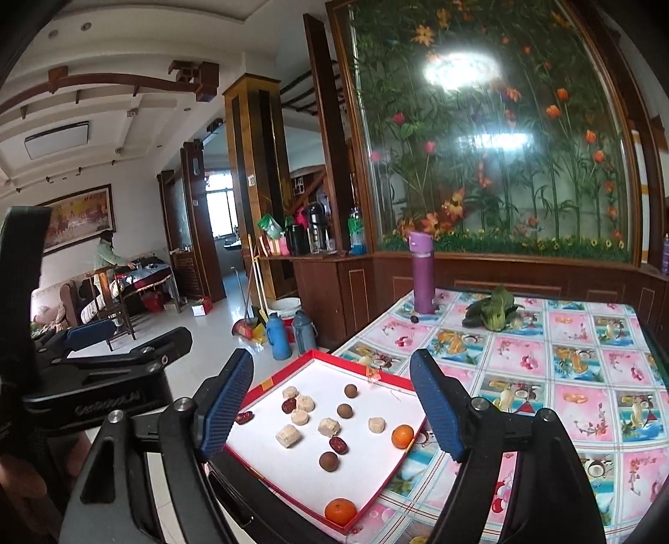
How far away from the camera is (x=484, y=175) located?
3.780ft

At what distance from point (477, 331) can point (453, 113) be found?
50.67 inches

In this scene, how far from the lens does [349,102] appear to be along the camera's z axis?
55.10 inches

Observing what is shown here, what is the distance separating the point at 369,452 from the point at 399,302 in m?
0.504

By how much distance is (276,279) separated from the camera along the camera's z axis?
2302mm

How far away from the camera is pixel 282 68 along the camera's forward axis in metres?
2.237

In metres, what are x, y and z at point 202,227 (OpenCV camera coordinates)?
(-1.857, -0.794, 3.325)

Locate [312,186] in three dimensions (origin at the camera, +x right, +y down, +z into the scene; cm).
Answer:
(-16.6, -82.4, 208.9)

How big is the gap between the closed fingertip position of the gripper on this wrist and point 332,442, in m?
0.238

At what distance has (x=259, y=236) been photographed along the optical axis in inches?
84.24

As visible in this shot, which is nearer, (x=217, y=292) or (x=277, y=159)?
(x=277, y=159)

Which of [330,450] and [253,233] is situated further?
[253,233]

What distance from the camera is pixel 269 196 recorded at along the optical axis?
2160 millimetres

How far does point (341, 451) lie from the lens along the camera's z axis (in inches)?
11.13

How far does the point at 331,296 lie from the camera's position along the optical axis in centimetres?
178.0

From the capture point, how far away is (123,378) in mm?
80

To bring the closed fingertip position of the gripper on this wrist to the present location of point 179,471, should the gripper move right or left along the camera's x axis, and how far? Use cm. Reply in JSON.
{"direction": "left", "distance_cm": 4.4}

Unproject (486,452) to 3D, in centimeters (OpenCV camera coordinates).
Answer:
(4.8, 5.2, 5.6)

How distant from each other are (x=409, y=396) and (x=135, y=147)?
16.463 ft

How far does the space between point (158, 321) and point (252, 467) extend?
3499 millimetres

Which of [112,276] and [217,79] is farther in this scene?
[112,276]

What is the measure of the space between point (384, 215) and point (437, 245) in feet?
1.323

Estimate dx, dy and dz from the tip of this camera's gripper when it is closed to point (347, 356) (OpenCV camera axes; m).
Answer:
(0.032, 0.115, 0.389)

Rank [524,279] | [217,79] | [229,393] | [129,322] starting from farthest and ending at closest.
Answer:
[129,322] → [217,79] → [524,279] → [229,393]

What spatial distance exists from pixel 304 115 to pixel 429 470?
4794 mm

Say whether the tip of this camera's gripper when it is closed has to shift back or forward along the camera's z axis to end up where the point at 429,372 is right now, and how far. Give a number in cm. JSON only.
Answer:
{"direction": "back", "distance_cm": 2.8}

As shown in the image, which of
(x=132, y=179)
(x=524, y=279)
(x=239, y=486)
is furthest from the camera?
(x=132, y=179)
